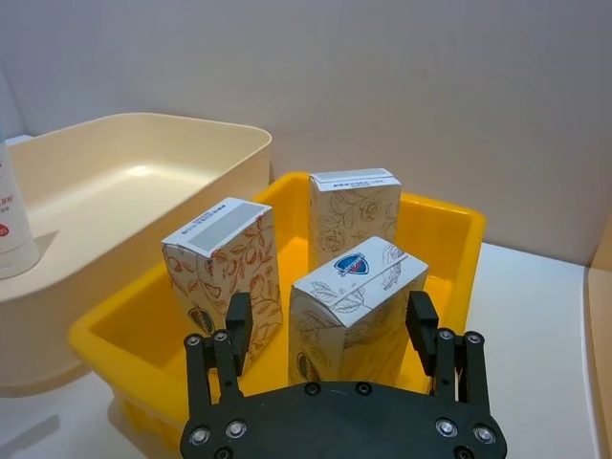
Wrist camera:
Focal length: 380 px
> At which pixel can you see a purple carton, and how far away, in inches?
Not in this picture
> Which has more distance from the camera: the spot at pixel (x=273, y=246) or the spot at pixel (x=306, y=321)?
spot at pixel (x=273, y=246)
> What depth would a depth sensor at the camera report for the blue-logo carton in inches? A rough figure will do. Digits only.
6
